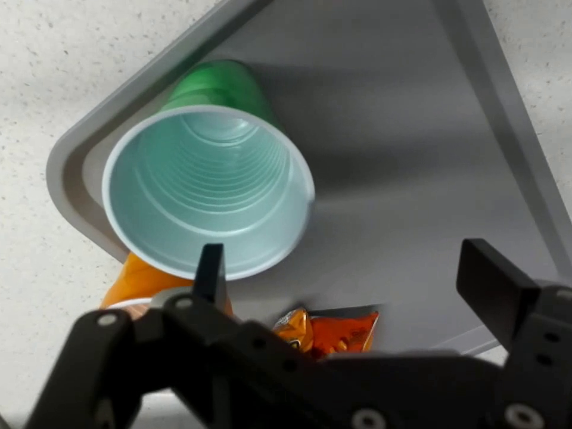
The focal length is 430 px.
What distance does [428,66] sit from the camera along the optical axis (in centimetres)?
28.4

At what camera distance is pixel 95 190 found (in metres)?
0.317

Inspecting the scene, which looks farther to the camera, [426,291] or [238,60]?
[426,291]

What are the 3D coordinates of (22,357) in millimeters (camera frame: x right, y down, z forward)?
(-268, 146, 430)

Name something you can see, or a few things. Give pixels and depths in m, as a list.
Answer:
- orange snack bag (333,333): 0.389 m
- tray (411,202): 0.350 m

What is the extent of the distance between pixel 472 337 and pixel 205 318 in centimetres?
41.9

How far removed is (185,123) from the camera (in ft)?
0.910

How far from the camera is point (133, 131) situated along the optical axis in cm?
16.5

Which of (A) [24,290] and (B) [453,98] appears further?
(A) [24,290]

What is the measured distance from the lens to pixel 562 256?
389 millimetres

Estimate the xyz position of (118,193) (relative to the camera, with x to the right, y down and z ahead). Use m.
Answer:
(-0.075, -0.009, 0.190)

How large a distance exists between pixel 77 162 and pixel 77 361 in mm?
239

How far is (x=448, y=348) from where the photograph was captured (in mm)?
462

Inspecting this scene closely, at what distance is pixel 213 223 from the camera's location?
23.6 cm

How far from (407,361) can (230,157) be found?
0.205m

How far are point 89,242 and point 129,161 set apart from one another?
18.6 centimetres

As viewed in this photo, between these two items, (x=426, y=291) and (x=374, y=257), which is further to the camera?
(x=426, y=291)

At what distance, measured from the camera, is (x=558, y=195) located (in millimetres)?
340
